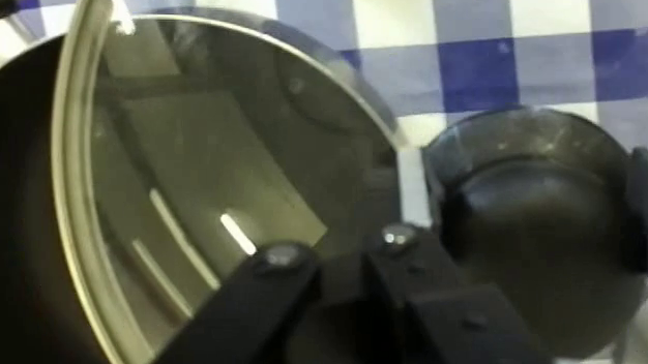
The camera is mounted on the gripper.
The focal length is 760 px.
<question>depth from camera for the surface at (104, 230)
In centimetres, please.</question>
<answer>23cm.</answer>
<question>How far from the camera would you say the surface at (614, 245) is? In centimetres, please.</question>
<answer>15cm.</answer>
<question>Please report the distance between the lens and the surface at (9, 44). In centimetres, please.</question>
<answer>35cm.</answer>
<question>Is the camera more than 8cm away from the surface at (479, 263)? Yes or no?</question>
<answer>Yes.</answer>
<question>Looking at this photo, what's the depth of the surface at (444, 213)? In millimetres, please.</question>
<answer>156mm.</answer>
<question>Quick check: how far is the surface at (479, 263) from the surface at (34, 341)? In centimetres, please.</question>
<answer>36cm.</answer>
